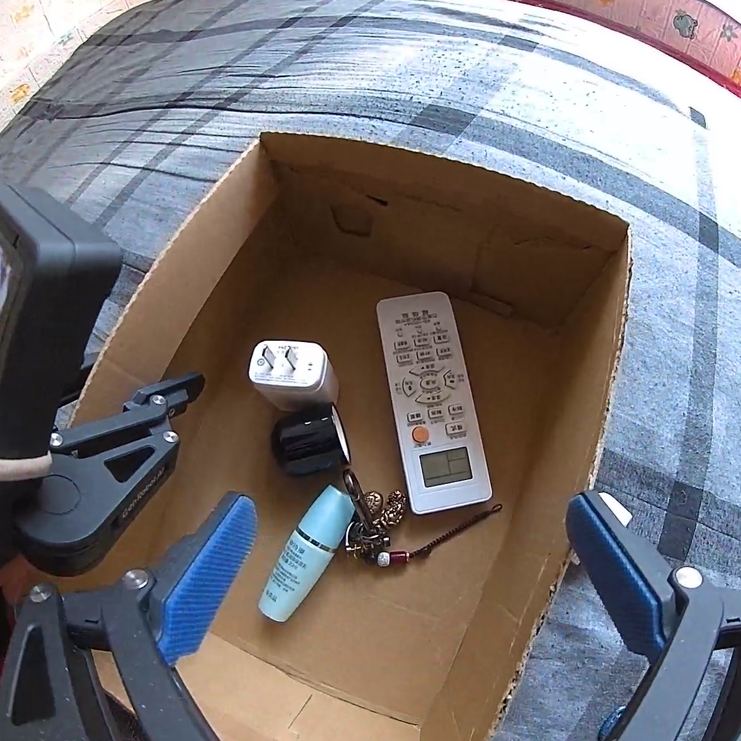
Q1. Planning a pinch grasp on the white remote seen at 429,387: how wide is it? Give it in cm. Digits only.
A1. 4.6

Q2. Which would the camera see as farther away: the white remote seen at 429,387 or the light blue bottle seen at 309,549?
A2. white remote

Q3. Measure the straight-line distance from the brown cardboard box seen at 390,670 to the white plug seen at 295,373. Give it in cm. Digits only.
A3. 18.4

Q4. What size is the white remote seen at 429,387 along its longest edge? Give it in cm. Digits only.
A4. 13.2

